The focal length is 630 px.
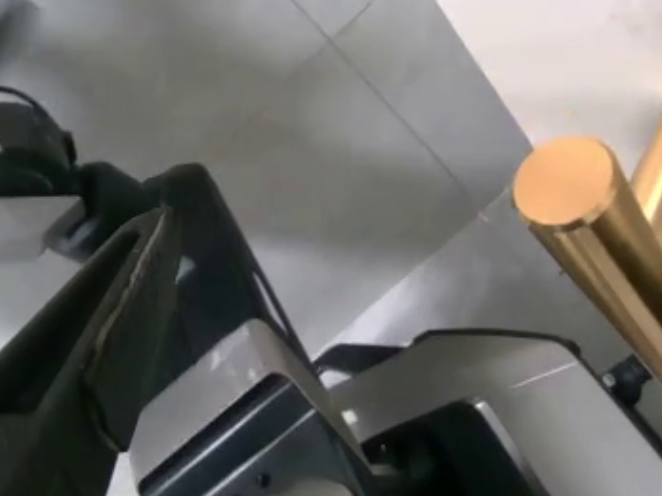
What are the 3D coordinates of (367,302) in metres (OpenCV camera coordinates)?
(0.057, 0.083, 0.954)

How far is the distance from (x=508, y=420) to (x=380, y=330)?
0.40 m

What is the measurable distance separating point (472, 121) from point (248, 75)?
0.28 metres

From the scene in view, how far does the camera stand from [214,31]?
58.2cm

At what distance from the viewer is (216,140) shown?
26.55 inches

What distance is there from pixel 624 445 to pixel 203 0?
51.4cm

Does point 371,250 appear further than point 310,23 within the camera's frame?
Yes

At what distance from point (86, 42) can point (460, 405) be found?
0.47m

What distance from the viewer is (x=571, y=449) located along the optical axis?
1.663 ft

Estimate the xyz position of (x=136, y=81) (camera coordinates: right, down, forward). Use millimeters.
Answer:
(-182, -158, 602)

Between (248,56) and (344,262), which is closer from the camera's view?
(248,56)

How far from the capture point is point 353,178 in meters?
0.77

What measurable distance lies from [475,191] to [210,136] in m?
0.37

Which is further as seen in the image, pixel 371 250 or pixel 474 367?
pixel 371 250

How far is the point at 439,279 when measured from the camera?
902 millimetres

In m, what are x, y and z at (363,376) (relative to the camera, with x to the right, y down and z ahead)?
(0.035, 0.135, 0.655)

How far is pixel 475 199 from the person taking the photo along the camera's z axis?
0.85 meters

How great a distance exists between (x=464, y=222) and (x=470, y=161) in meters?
0.11

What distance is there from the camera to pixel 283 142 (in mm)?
700

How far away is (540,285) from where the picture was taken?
805 mm

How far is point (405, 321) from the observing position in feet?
2.99
